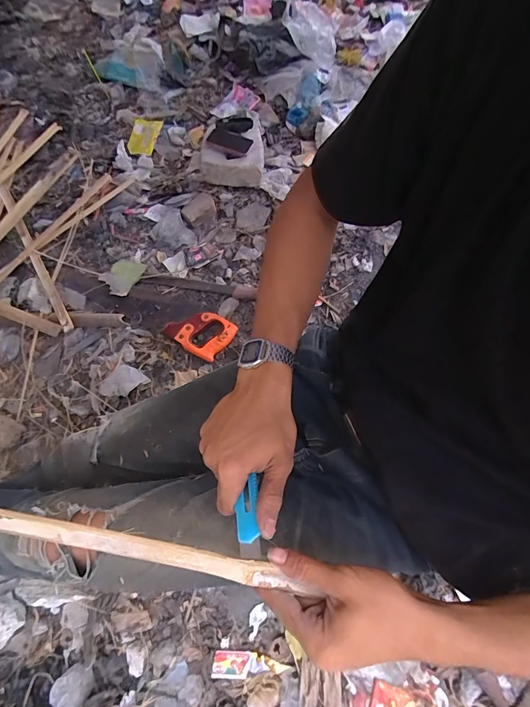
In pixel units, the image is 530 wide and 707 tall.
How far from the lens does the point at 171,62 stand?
4.158ft

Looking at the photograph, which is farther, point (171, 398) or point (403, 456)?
point (171, 398)

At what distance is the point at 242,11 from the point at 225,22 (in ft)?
0.356

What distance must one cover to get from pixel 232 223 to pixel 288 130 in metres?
0.443

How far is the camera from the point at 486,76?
230 mm

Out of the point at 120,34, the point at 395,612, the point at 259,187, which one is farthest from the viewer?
the point at 120,34

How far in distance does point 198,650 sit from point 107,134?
4.632 feet

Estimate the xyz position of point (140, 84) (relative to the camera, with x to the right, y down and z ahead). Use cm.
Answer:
(-44.2, -95.3, 126.8)

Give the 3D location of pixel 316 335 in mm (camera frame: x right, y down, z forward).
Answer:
(78, -28, 545)

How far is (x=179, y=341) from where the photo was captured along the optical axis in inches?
33.49

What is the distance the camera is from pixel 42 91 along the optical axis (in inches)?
48.53

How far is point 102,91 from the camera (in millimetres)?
1258

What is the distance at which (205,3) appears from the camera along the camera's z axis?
140.6 centimetres

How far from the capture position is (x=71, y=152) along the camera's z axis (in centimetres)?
96.6

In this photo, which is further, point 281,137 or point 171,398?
point 281,137

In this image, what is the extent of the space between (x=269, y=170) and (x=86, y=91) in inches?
29.72

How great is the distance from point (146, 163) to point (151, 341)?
2.010 feet

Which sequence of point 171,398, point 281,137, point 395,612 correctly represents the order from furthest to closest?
1. point 281,137
2. point 171,398
3. point 395,612

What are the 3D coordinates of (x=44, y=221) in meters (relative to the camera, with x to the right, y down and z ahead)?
(-0.630, -0.377, 1.023)

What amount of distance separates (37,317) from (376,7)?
1595 millimetres

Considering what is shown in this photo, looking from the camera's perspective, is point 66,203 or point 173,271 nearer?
point 173,271

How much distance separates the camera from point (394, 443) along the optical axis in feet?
1.263

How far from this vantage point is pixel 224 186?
107.2cm
